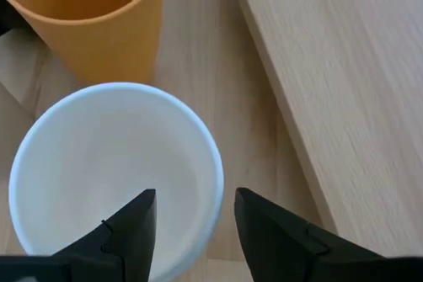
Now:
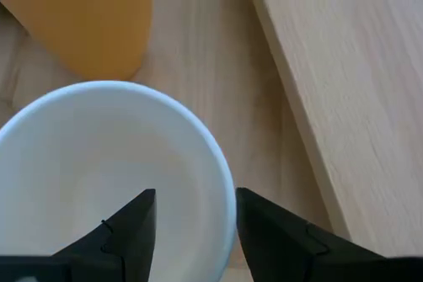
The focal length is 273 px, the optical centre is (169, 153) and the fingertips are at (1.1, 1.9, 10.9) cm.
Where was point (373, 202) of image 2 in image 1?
[357, 200]
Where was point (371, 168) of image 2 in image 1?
[353, 170]
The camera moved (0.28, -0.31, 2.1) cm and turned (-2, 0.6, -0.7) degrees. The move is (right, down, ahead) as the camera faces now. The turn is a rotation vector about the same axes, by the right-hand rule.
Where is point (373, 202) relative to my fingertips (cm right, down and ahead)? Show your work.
In image 1: (357, 200)
Lens distortion: small
Corrected for the turn = (357, 200) rotated by (2, -0.6, 0.7) degrees = (351, 192)
Parallax in x = 351 − 373 = -22 px
Pixels from centre = 351 − 169 = 182 px
Depth = (focal length × move right − pixels from centre × move ahead) / parallax = (273 × 0.28 − 182 × 2.1) / (-22) = (76.44 − 382.2) / (-22) = -305.76 / (-22) = 13.9 cm
Right of the camera = (x − centre x) × depth / focal length = (373 − 169) × 13.9 / 273 = 10.4 cm
Down from the camera = (y − centre y) × depth / focal length = (202 − 153) × 13.9 / 273 = 2.5 cm
Offset = (right, down, depth) − fingertips = (10.4, 2.5, 13.9) − (1.1, 1.9, 10.9) = (9.3, 0.6, 3.0) cm
Between the fingers? no
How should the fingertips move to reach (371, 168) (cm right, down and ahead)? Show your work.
In image 1: (353, 170)
Lens distortion: small
Corrected for the turn = (353, 170) rotated by (2, -0.6, 0.7) degrees = (348, 163)
Parallax in x = 348 − 371 = -23 px
Pixels from centre = 348 − 169 = 179 px
Depth = (focal length × move right − pixels from centre × move ahead) / parallax = (273 × 0.28 − 179 × 2.1) / (-23) = (76.44 − 375.9) / (-23) = -299.46 / (-23) = 13.0 cm
Right of the camera = (x − centre x) × depth / focal length = (371 − 169) × 13.0 / 273 = 9.6 cm
Down from the camera = (y − centre y) × depth / focal length = (168 − 153) × 13.0 / 273 = 0.7 cm
Offset = (right, down, depth) − fingertips = (9.6, 0.7, 13.0) − (1.1, 1.9, 10.9) = (8.5, -1.2, 2.1) cm
Between the fingers? no
